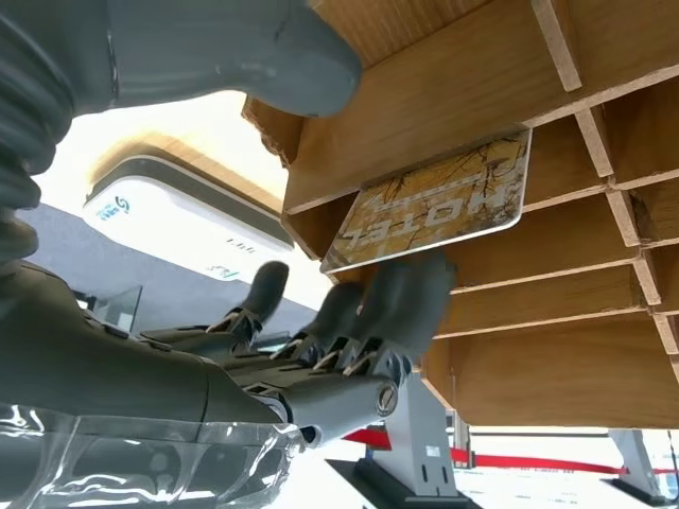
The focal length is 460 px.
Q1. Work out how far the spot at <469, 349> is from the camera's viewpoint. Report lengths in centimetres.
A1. 22.6

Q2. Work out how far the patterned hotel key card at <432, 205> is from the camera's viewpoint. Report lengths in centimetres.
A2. 11.2

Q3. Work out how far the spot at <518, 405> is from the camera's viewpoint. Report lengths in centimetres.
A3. 20.2

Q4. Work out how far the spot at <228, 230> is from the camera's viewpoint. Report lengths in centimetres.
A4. 29.6

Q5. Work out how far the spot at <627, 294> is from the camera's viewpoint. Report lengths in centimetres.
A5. 14.6

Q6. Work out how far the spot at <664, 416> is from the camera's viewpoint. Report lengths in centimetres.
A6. 16.5

